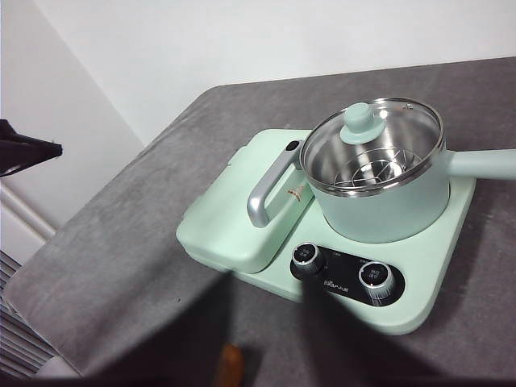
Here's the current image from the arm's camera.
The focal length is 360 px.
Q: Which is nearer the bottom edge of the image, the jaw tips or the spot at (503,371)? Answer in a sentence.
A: The spot at (503,371) is closer to the bottom edge than the jaw tips.
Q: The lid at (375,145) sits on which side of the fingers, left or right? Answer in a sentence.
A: From the hand's current position, the lid at (375,145) is to the right.
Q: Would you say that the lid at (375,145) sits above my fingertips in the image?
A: Yes.
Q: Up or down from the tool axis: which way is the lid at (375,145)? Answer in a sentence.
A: For pointing at the lid at (375,145), the required vertical shift in gripper coordinates is down.
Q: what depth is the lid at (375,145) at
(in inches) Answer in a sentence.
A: The distance between the lens and the lid at (375,145) is 15.9 in.
